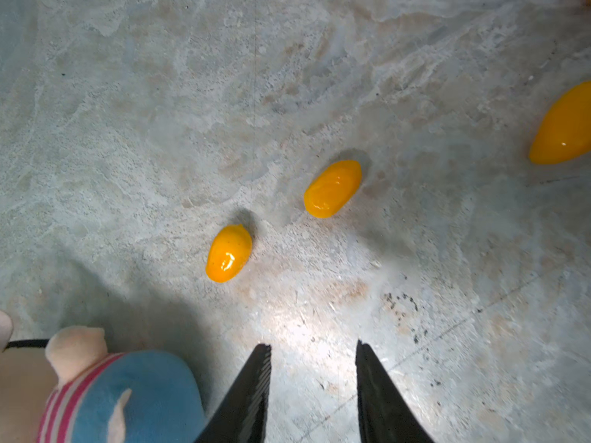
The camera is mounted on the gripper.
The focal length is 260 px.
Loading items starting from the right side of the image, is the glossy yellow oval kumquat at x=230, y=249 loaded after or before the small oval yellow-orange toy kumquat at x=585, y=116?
After.
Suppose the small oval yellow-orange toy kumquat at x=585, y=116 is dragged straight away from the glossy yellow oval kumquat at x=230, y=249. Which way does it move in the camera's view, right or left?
Right.
